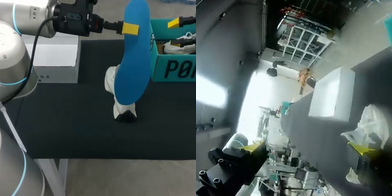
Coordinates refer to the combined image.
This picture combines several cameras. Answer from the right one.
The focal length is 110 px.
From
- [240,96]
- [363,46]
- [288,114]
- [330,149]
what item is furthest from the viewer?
[240,96]

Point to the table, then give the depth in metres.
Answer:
(325, 142), 0.676 metres

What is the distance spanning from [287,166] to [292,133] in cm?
93.9

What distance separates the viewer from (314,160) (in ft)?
2.39

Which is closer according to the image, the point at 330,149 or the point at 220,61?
the point at 330,149

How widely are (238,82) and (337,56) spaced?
414.8 centimetres

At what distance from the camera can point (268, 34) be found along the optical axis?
4.55 metres

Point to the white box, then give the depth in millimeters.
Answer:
[332,95], 552 millimeters

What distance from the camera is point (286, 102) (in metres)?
3.21

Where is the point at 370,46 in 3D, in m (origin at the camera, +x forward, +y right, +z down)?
(1.469, 1.306, -0.949)

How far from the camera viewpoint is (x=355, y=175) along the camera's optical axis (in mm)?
236

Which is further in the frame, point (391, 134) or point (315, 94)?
point (315, 94)

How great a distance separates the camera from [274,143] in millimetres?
4240

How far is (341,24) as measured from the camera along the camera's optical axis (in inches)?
114.77

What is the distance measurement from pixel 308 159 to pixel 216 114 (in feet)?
13.32

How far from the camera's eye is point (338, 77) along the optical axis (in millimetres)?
540

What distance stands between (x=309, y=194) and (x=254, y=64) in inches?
208.76

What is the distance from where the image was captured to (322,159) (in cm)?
61.9

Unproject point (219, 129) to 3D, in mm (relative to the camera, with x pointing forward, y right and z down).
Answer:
(3357, -2846, 1128)
